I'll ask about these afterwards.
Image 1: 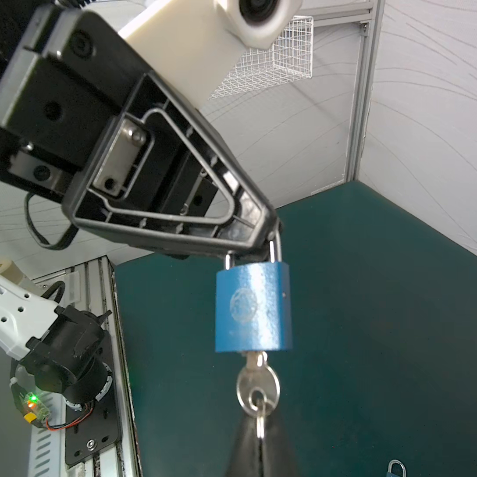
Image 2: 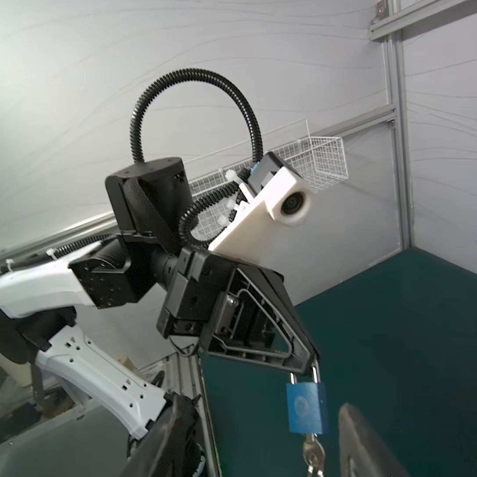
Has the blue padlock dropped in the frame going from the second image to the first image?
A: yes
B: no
B
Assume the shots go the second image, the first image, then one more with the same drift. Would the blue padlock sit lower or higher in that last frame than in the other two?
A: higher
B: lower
A
